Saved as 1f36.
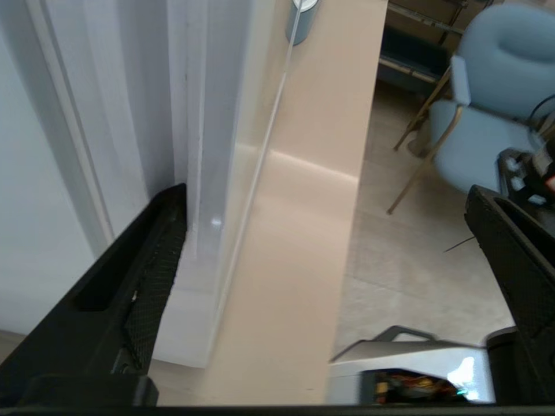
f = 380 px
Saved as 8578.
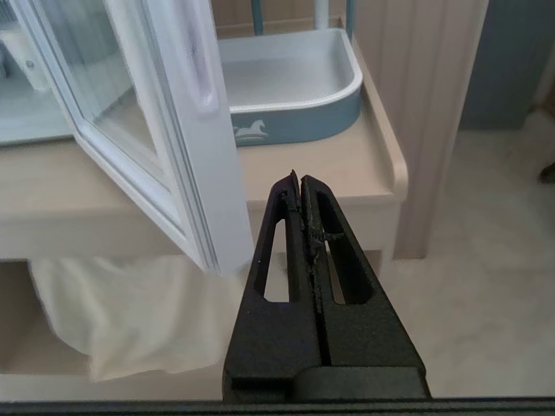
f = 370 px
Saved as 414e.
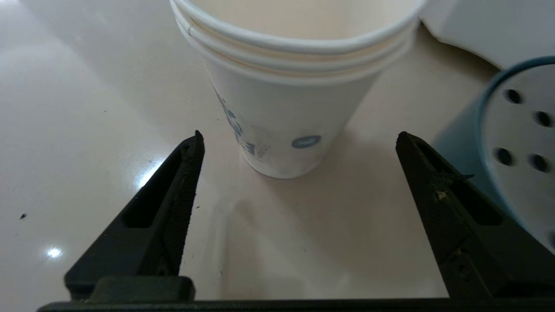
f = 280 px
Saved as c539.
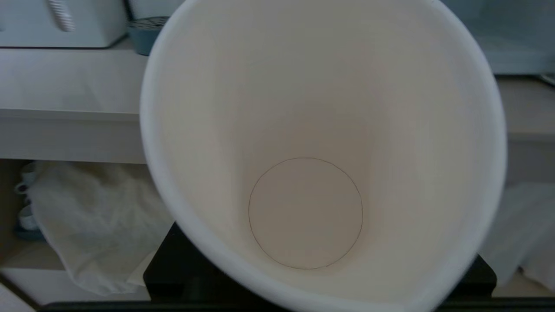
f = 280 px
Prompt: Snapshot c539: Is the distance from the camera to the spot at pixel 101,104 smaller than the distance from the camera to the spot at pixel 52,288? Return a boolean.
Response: true

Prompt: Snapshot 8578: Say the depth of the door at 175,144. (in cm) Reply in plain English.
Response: Estimated at 24.3 centimeters.

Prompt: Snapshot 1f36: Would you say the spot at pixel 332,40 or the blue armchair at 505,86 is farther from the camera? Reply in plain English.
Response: The blue armchair at 505,86 is the more distant one.

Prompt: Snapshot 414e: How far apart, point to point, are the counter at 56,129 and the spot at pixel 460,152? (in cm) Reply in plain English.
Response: My estimate is 23.9 centimeters.

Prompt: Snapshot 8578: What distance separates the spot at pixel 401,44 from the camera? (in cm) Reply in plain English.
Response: 98.0 centimeters or so.

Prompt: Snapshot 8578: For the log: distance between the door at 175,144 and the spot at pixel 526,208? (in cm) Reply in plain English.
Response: Approximately 175.0 centimeters.

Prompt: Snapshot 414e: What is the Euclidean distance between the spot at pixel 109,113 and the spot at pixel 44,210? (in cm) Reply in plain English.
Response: I get 7.2 centimeters.

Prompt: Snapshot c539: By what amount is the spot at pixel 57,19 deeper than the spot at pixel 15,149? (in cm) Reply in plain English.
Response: Around 10.3 centimeters, I think.

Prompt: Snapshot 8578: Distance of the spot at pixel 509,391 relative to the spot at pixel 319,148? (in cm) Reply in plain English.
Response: The distance is about 101.7 centimeters.

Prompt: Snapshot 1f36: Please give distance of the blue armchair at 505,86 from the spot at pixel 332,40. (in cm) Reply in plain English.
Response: Straight line: 112.8 centimeters.

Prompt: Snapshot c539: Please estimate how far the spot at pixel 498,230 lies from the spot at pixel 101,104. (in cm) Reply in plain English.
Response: Around 83.5 centimeters, point to point.

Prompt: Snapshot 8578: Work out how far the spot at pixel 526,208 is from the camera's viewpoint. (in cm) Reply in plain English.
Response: Estimated at 159.5 centimeters.

